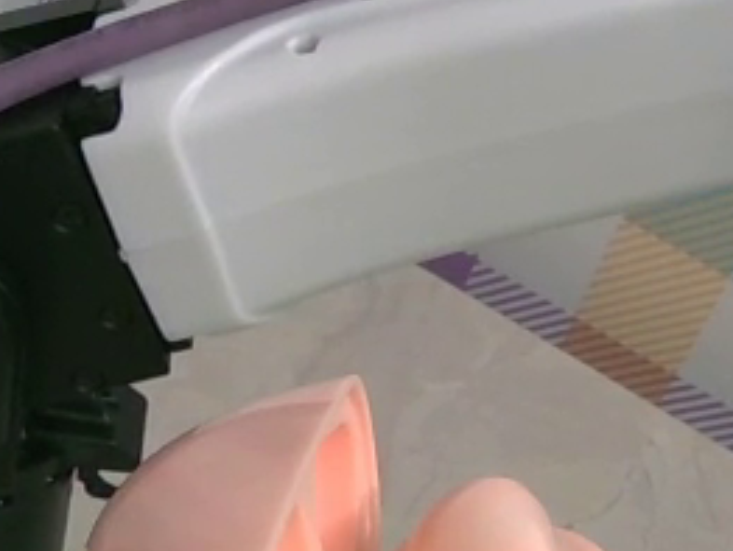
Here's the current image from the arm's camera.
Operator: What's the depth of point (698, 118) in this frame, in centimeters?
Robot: 21.3
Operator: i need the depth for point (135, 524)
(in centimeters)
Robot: 7.3
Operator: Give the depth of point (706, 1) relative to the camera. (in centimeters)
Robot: 20.0
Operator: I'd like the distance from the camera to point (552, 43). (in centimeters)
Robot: 20.3
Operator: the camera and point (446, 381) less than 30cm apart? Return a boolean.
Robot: False
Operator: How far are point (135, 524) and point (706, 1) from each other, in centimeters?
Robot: 16.3
